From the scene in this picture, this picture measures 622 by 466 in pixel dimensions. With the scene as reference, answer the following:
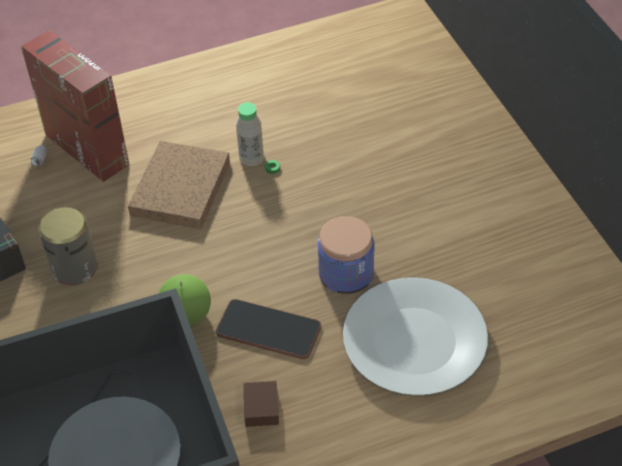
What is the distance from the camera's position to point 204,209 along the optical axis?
6.312 ft

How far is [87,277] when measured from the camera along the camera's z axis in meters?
1.854

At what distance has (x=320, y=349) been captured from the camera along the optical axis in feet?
5.790

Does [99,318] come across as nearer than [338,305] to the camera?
Yes

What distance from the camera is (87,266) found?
6.037ft

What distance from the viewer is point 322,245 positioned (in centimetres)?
177.8

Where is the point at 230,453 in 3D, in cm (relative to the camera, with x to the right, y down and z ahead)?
(-10.3, 28.4, 151.7)

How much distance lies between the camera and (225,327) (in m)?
1.787

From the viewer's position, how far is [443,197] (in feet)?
6.428

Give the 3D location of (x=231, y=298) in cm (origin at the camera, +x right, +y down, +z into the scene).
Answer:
(-12.3, 10.2, 183.3)

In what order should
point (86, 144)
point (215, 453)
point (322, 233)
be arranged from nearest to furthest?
1. point (215, 453)
2. point (322, 233)
3. point (86, 144)

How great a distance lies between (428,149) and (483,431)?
0.562 metres

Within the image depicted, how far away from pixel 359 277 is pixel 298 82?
503 millimetres

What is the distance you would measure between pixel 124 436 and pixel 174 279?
0.815 feet

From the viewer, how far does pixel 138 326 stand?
1.713 m

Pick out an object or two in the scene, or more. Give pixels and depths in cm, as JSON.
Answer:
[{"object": "box", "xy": [179, 184], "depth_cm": 195.9}, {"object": "phone", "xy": [268, 328], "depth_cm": 178.3}]

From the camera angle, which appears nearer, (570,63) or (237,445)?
(237,445)

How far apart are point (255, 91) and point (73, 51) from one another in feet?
1.201
